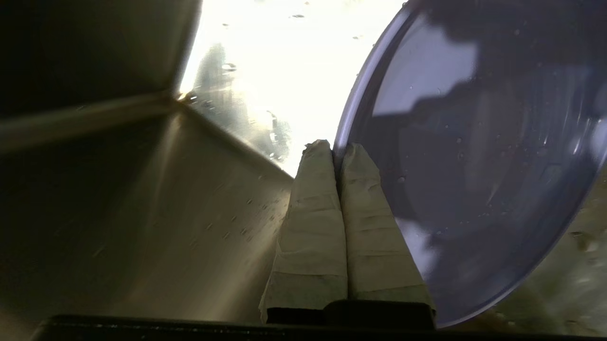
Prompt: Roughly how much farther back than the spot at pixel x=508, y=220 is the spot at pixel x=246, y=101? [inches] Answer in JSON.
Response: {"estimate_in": 5.5}

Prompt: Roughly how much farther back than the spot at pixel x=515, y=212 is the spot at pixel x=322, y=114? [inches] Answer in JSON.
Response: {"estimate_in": 4.7}

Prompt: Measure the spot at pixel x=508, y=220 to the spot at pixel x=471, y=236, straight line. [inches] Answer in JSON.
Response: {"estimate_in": 1.0}

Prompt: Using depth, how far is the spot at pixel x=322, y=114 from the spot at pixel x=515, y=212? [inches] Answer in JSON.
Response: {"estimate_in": 7.2}

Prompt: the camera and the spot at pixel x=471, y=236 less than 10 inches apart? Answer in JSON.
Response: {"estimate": true}

